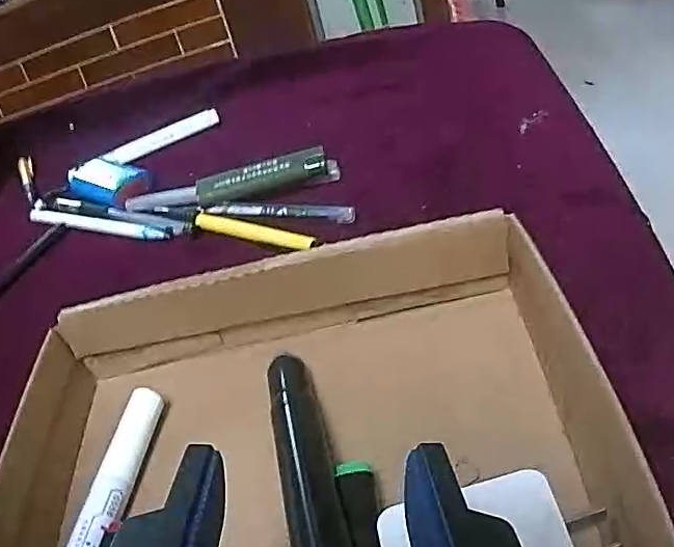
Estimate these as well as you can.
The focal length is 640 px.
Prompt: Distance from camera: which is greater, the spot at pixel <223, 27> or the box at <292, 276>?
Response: The spot at pixel <223, 27> is the farther one.

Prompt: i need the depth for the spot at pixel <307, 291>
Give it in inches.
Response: Close to 10.3 inches.

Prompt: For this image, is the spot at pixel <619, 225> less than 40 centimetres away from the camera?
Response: yes

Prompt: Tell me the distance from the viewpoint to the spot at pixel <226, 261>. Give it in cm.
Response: Around 33.9 centimetres.

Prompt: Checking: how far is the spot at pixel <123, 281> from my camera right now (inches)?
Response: Maybe 13.7 inches.

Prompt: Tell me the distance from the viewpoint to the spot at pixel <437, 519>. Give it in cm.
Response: It's roughly 9.6 centimetres from the lens.

